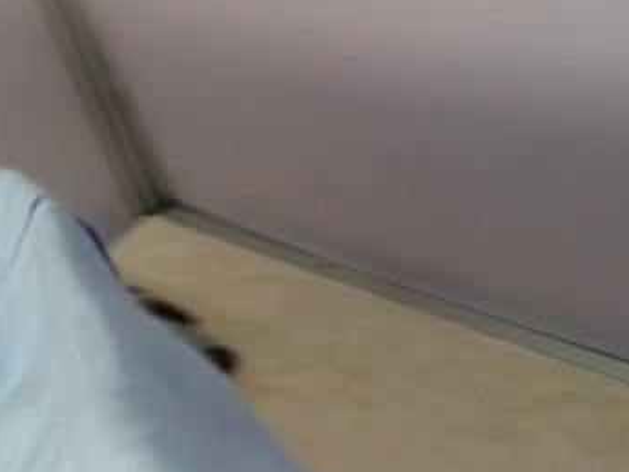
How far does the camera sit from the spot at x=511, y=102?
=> 27.5 in
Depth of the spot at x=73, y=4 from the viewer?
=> 38.8 in
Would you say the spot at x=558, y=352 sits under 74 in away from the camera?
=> yep
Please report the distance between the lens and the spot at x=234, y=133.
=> 37.8 in
